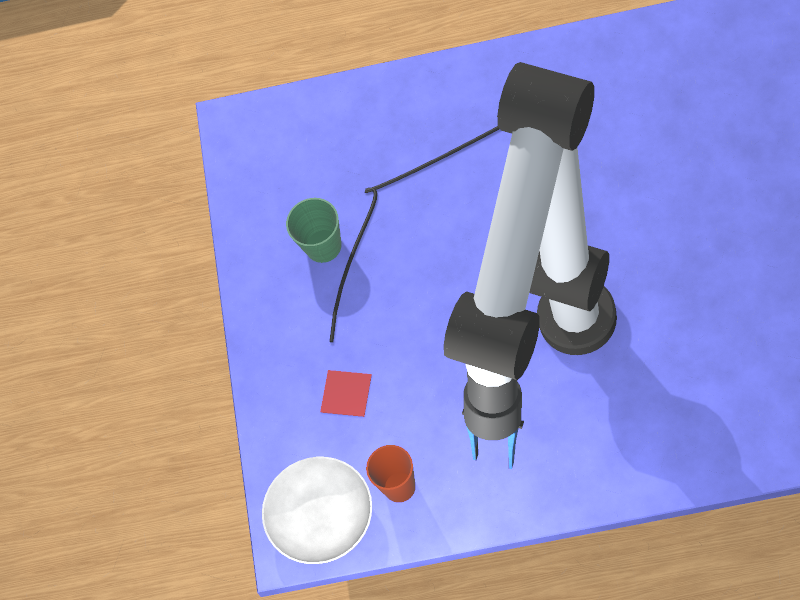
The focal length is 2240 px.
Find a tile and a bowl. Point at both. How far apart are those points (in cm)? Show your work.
Tile: pixel (346, 393), depth ≈ 352.4 cm
Bowl: pixel (317, 510), depth ≈ 345.3 cm
Offset in the image plane ≈ 18.2 cm
Depth offset = 352.4 - 345.3 = 7.1 cm
Total distance = √(offset in the image plane² + depth offset²) = √(18.2² + 7.1²) = 19.5 cm
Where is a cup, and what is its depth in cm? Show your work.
Position in the image: (315, 229)
Opposite edges: (296, 204), (339, 251)
Apparent span = √((339 - 296)² + (251 - 204)²) = 64 px
Physical span ≈ 10.3 cm
Distance = focal length · physical span / apparent span = 2240 · 10.3 / 64 = 360.5 cm
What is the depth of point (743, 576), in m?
4.019
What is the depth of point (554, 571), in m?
4.079
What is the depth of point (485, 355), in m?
2.962
